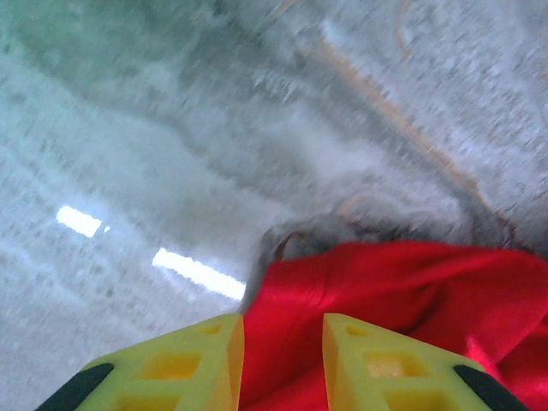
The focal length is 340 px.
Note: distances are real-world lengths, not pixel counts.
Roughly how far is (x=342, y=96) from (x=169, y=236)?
0.228 feet

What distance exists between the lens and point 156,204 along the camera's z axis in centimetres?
10.4

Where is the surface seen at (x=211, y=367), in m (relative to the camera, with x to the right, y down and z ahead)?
(-0.013, 0.031, 0.063)

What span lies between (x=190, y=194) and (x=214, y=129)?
0.02m

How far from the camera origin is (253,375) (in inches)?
4.76

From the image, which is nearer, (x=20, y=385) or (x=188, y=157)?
(x=188, y=157)

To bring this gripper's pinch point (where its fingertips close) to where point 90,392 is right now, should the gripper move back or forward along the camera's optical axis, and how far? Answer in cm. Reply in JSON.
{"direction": "back", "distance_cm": 3.7}

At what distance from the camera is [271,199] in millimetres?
109

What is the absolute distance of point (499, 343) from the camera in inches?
4.18

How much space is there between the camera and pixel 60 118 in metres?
0.09

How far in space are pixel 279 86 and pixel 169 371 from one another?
78mm

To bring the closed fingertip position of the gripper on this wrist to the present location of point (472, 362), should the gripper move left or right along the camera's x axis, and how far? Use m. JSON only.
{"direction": "right", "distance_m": 0.037}

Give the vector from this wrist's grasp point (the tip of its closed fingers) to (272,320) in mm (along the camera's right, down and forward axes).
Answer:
(-3, 5, 24)

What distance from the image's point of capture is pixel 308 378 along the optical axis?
114 mm

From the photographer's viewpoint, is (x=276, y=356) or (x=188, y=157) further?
(x=276, y=356)

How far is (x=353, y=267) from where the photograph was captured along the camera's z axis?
0.11 meters

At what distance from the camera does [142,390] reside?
58mm

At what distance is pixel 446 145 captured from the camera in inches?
4.35

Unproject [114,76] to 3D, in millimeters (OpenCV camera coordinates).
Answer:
(-44, -34, 88)

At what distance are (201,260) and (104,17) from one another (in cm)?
7.5

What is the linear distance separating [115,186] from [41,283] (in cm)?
4.4

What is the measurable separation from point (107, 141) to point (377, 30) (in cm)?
8.2

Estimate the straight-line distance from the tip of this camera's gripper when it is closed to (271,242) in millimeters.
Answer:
32

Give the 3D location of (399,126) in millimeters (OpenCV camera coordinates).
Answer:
(38, -25, 105)
